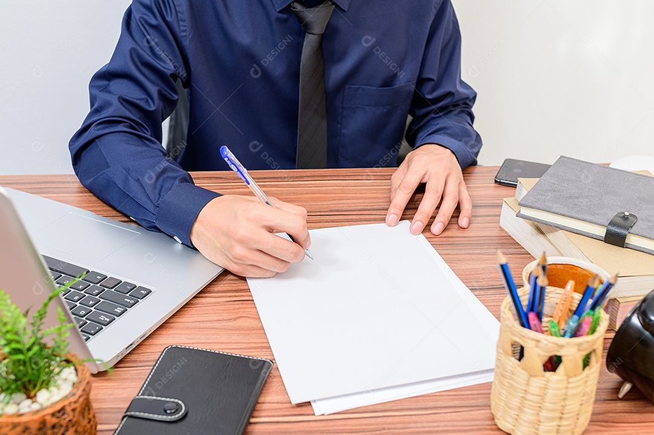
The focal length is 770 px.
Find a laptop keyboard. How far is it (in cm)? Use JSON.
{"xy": [94, 296], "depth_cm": 81.2}
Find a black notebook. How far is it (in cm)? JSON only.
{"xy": [197, 394], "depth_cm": 69.0}
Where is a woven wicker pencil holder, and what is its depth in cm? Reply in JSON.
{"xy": [541, 387], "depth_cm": 64.2}
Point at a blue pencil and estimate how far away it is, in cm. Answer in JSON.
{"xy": [511, 290], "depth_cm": 63.3}
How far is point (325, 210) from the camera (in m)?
1.049
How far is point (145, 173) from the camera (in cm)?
99.8
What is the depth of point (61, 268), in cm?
85.7
